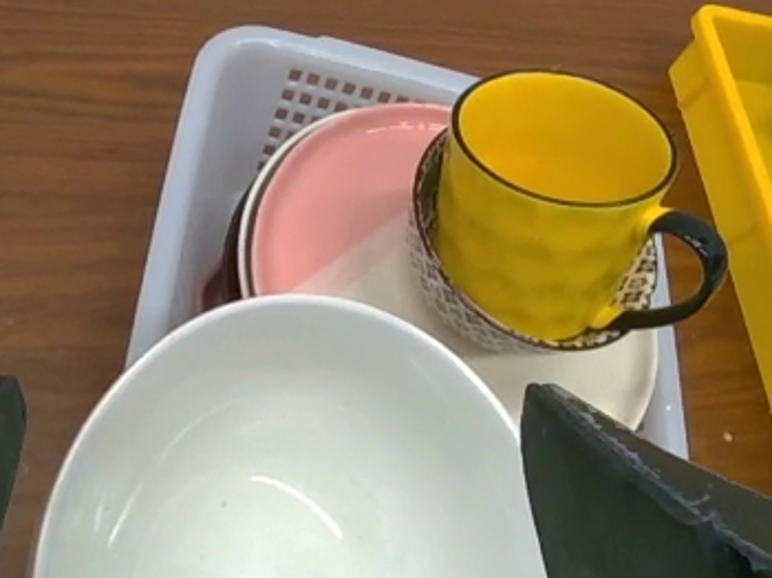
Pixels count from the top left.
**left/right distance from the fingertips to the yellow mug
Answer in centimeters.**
10.9 centimetres right

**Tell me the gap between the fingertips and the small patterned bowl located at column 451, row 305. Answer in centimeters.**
Roughly 21.1 centimetres

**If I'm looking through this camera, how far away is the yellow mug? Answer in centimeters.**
Roughly 35.4 centimetres

